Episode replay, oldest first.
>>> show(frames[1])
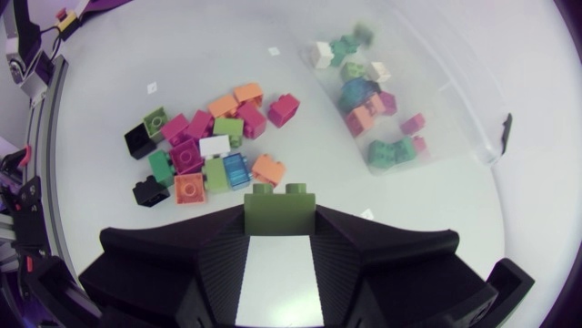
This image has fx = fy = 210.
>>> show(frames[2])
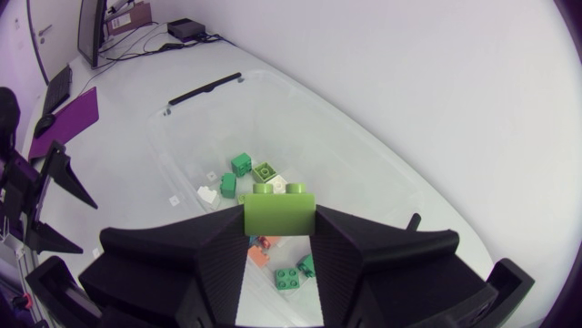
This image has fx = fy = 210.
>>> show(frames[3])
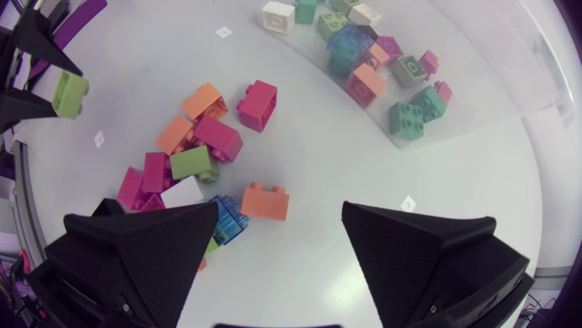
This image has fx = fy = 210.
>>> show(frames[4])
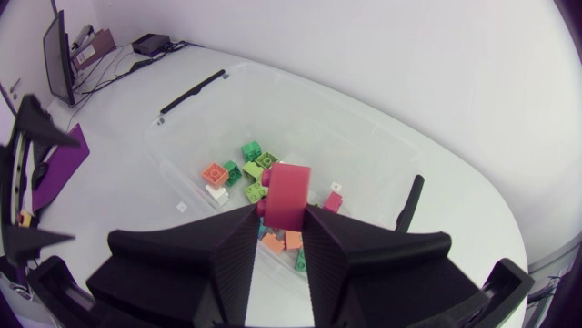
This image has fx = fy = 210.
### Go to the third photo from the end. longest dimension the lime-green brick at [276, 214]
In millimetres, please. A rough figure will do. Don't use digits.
Thirty-two millimetres.

